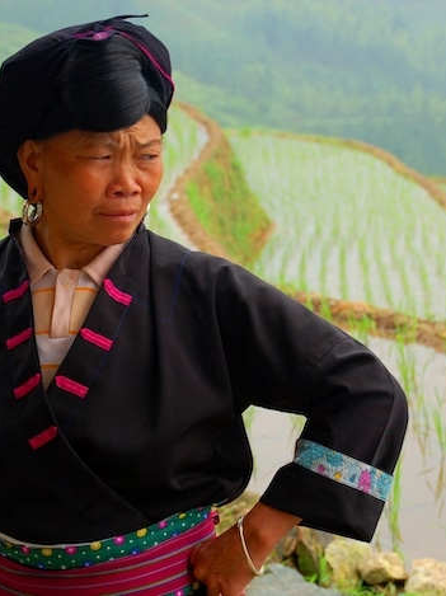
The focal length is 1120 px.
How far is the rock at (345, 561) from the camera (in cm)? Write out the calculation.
Edge pixels: (345, 538), (345, 591)
Real span ≈ 11.6 cm
Apparent span = 591 − 538 = 53 px
Distance from the camera = focal length × real span ÷ apparent span = 1120 × 11.6 ÷ 53 = 245.1 cm
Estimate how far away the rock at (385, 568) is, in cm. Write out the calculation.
Edge pixels: (357, 568), (405, 568)
Real span ≈ 10.6 cm
Apparent span = 405 − 357 = 48 px
Distance from the camera = focal length × real span ÷ apparent span = 1120 × 10.6 ÷ 48 = 247.3 cm
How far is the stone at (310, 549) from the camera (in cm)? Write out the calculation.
Edge pixels: (311, 529), (305, 576)
Real span ≈ 10.3 cm
Apparent span = √((311 − 305)² + (576 − 529)²) = 47 px
Distance from the camera = focal length × real span ÷ apparent span = 1120 × 10.3 ÷ 47 = 245.4 cm
